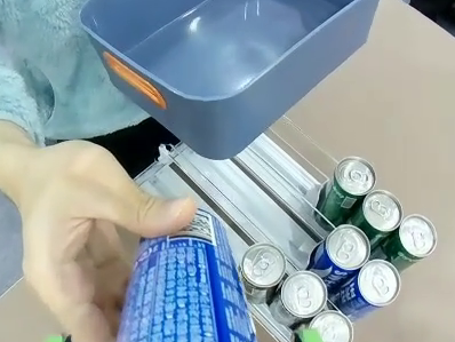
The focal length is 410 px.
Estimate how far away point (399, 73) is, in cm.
68.5
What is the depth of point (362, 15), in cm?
34.6
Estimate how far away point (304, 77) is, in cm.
34.5
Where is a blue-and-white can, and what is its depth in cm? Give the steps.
Position in the image: (341, 254)
Endpoints: (326, 239), (356, 273)
Apparent size = sqrt((356 - 326)^2 + (273 - 239)^2) = 45 px
Physical size ≈ 5.0 cm
Distance = focal length * physical size / apparent size = 410 * 5.0 / 45 = 45.6 cm
